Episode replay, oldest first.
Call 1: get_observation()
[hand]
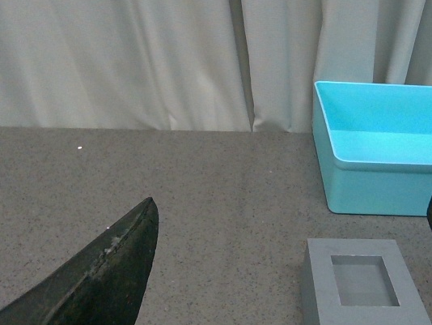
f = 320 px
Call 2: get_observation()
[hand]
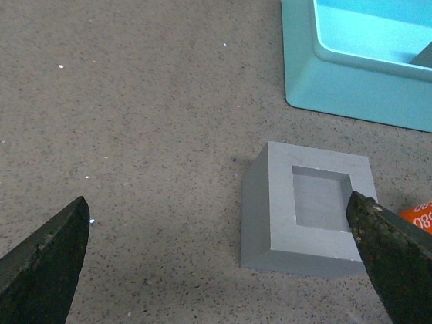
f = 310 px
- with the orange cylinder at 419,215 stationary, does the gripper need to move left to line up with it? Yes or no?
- No
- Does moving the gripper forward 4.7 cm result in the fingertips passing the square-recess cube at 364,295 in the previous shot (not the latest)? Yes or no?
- No
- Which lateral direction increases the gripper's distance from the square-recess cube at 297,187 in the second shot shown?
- Left
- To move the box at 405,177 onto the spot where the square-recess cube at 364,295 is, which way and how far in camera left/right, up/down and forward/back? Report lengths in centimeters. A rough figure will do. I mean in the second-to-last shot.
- Left: 9 cm; down: 9 cm; back: 12 cm
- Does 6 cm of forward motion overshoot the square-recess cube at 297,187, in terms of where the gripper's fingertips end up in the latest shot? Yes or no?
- No
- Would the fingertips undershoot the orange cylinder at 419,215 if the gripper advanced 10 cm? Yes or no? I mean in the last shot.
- Yes
